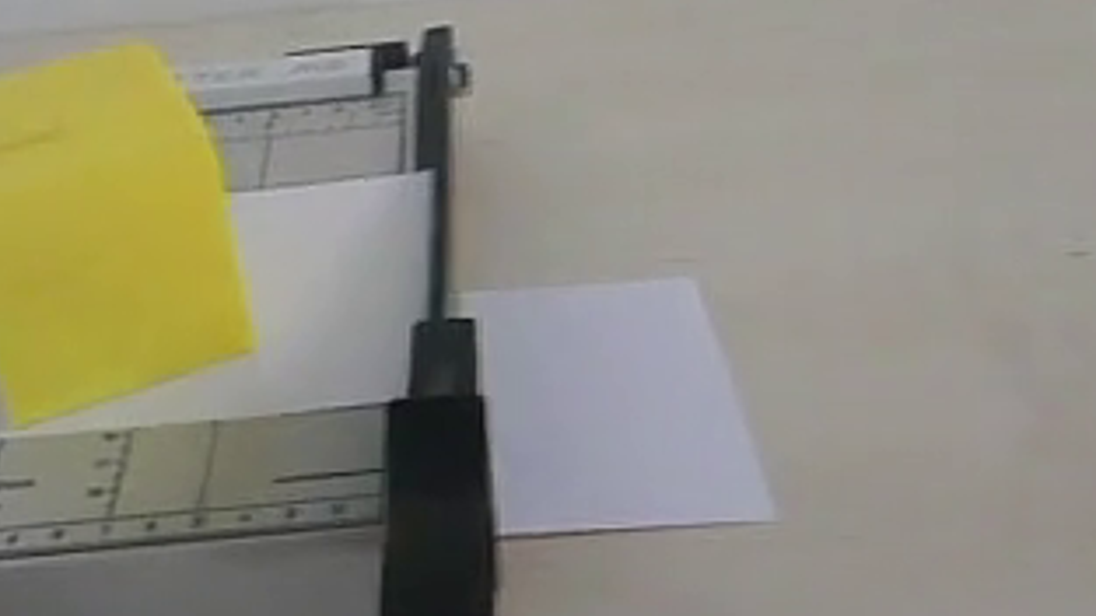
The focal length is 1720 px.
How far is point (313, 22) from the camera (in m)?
0.671
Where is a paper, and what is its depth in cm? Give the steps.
Location: (75, 169)
Endpoints: (41, 69), (143, 386)
Size in the image = √((143 - 41)² + (386 - 69)²) = 333 px
Real size ≈ 8.0 cm
Depth = focal length · real size / size in the image = 1720 · 8.0 / 333 = 41.3 cm
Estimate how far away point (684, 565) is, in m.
0.396
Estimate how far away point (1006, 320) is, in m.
0.459
